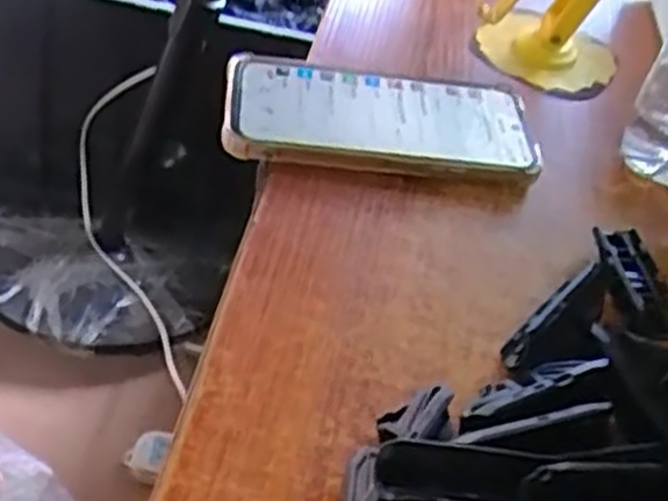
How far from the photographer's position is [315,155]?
44.6 centimetres

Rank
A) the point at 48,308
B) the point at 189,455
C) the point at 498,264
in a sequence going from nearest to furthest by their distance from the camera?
the point at 189,455
the point at 498,264
the point at 48,308

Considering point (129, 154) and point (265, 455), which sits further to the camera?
point (129, 154)

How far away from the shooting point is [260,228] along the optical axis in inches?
16.38

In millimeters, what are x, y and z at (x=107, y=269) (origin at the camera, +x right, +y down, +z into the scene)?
(-281, 23, 1092)

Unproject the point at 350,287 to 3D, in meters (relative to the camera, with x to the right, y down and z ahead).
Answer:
(0.007, 0.017, 0.397)

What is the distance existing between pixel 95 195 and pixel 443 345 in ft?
2.718

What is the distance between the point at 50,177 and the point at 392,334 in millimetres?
858

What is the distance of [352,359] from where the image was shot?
37.0 cm

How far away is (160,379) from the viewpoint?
39.21 inches

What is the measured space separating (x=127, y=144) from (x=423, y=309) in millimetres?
762

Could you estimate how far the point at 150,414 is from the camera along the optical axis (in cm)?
99.7

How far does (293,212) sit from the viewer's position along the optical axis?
0.428m

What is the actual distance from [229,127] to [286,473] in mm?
193

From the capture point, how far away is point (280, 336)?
1.214 ft

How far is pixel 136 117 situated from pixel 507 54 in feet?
1.997

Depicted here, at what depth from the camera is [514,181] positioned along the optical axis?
463mm

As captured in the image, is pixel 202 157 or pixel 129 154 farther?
pixel 202 157

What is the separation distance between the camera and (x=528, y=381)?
0.359 m

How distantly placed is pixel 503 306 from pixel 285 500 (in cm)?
14.3

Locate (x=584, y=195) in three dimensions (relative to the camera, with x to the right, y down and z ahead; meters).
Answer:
(0.136, -0.030, 0.477)

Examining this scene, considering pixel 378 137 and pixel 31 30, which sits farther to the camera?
pixel 31 30

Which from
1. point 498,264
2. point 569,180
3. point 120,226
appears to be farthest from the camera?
point 120,226
